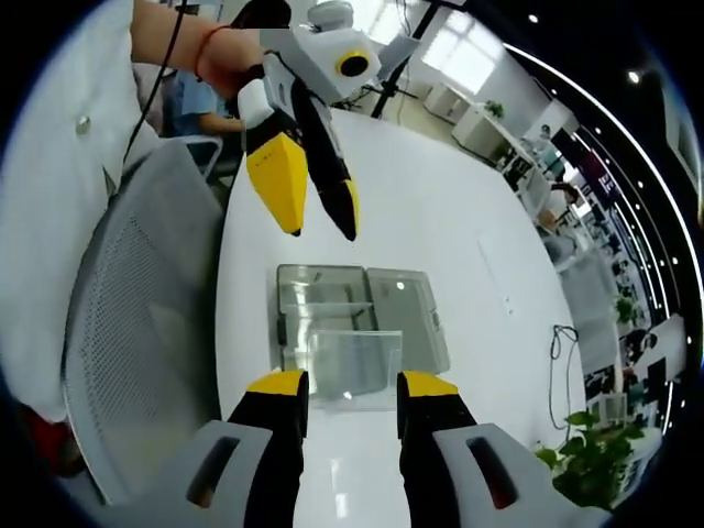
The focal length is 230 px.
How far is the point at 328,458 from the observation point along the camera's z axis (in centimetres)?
21.7

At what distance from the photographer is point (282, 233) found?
34.8 cm

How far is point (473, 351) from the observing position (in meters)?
0.375

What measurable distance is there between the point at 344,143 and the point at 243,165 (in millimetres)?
276

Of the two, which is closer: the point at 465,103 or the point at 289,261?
the point at 289,261

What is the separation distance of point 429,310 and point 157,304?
0.369 m

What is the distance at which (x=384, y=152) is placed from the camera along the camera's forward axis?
589 millimetres

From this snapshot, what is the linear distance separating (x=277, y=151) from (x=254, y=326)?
0.791ft

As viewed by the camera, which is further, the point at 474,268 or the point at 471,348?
the point at 474,268

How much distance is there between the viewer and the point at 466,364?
1.165ft

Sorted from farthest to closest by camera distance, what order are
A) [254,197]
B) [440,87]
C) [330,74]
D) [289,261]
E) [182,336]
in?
[440,87], [254,197], [289,261], [182,336], [330,74]

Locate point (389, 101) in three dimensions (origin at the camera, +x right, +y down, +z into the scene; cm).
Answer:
(62.5, -280.1, 312.7)

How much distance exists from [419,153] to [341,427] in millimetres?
763

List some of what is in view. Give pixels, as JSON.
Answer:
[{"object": "grey mesh chair", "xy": [143, 319]}]

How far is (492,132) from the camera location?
2913 mm

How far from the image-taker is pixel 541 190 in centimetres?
146.3

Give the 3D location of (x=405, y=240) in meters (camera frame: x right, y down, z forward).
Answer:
(0.102, -0.056, 0.440)

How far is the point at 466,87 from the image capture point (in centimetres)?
340.1
